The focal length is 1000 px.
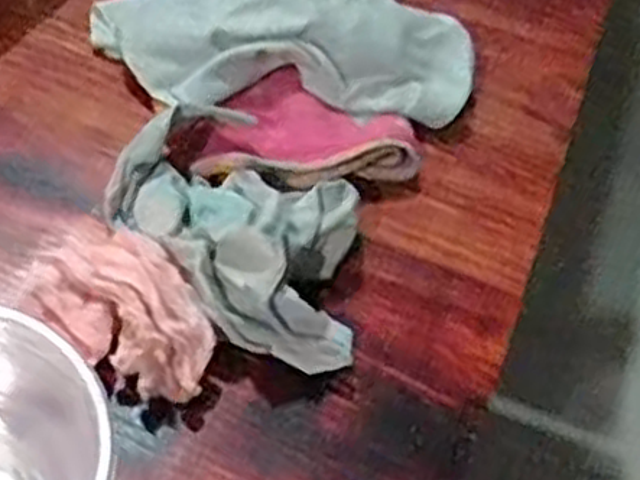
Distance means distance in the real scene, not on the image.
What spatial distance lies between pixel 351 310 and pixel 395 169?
0.087 metres

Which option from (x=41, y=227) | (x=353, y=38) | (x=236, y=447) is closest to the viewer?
(x=236, y=447)

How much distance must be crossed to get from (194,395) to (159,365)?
0.021 metres

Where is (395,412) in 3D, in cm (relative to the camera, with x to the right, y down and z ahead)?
(3.4, 7.8, 46.1)

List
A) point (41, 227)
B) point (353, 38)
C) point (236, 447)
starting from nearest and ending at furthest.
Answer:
point (236, 447) → point (41, 227) → point (353, 38)

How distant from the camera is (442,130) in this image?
22.31 inches

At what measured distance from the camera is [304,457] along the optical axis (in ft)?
1.442

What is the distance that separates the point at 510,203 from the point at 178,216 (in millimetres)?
186

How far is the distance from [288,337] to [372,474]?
0.228 ft

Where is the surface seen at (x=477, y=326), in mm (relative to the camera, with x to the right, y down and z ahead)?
(76, 42, 495)

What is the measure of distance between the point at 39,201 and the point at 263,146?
12.0cm

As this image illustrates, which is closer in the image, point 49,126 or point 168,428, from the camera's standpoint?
point 168,428

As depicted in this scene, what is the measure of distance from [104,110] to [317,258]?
0.152 m

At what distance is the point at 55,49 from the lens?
1.864ft

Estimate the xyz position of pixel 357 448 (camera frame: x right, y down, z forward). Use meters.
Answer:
(0.016, 0.092, 0.447)

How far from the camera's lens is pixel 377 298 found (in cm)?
49.5

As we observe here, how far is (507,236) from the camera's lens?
53.0cm

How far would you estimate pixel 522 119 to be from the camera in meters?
0.581

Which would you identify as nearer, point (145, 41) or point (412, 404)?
point (412, 404)

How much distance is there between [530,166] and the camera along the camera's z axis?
56.1 cm

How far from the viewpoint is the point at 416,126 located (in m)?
0.559

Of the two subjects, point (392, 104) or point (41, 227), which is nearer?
point (41, 227)

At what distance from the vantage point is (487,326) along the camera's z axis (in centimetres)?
49.4
